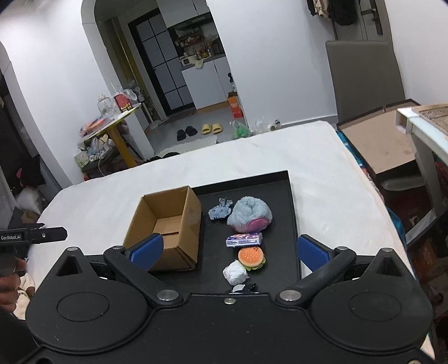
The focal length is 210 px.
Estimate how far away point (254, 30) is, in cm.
128.7
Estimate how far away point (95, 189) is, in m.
1.01
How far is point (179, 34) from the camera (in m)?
2.60
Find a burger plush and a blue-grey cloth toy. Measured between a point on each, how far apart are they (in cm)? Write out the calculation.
Burger plush: at (251, 257), depth: about 40.1 cm
Blue-grey cloth toy: at (223, 210), depth: about 54.6 cm
Gap across the image: about 9.8 cm
Depth gap = 54.6 - 40.1 = 14.5 cm
Total distance = sqrt(gap across the image^2 + depth gap^2) = sqrt(9.8^2 + 14.5^2) = 17.5 cm
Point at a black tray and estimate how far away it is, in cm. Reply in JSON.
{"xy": [280, 271], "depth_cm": 38.6}
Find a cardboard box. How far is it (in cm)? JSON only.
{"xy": [171, 212], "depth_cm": 58.6}
